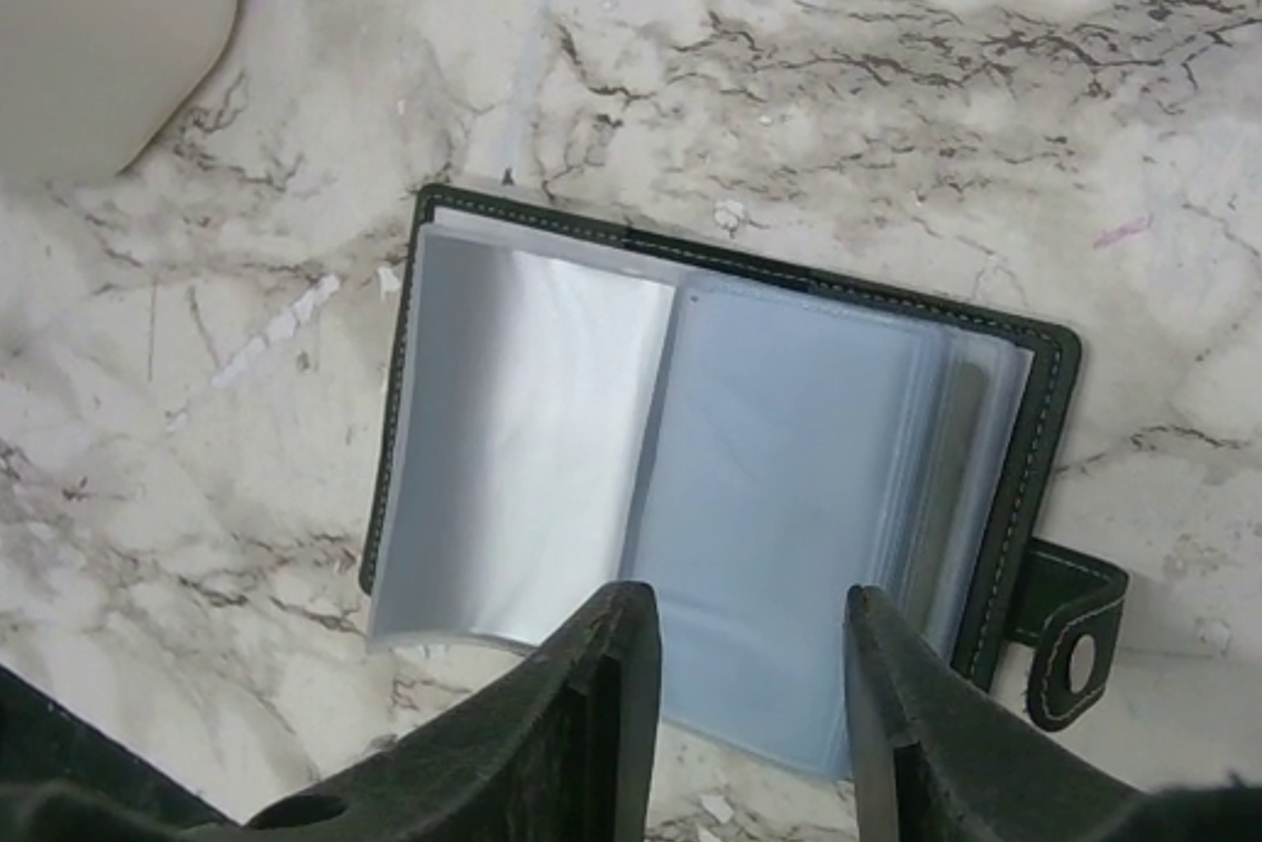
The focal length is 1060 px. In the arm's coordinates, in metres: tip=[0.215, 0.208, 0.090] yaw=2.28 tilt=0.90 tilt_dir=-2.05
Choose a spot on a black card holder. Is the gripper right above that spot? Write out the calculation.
Black card holder: at (1048, 589)
Going straight down, the gripper lands at: (896, 553)
Error right in the image: about 0.026 m
Error up in the image: about -0.007 m
Image right, in the arm's axes = (cos(yaw), sin(yaw)) = (cos(2.28), sin(2.28)) = (-0.651, 0.759)
Image up, in the arm's axes = (-sin(yaw), cos(yaw)) = (-0.759, -0.651)
Move = error right * image right + error up * image up = 0.026 * (-0.651, 0.759) + (-0.007) * (-0.759, -0.651) = (-0.012, 0.024) m
Target = tip + move = (0.215, 0.208) + (-0.012, 0.024) = (0.203, 0.232) m
Distance to move = sqrt((-0.012)^2 + 0.024^2) = 0.027 m
Lined up (within 0.02 m)? 0.027 >= 0.02, so no
